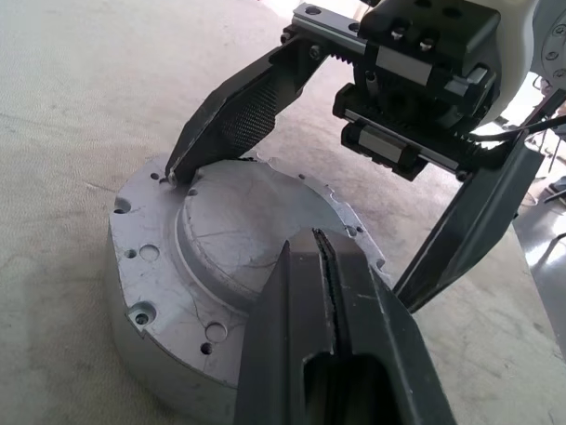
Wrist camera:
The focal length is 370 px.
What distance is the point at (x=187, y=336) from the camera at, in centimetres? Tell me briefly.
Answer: Relative to the camera, the point at (x=187, y=336) sits at a depth of 9.0 centimetres.
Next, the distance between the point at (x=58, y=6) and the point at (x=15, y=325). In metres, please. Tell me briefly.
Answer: The estimated distance from the point at (x=15, y=325) to the point at (x=58, y=6) is 0.271 metres.
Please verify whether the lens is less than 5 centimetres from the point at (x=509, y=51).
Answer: No
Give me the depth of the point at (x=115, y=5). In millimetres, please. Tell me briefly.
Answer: Looking through the camera, the point at (x=115, y=5) is about 323 millimetres away.
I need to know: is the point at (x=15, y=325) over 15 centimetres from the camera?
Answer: No
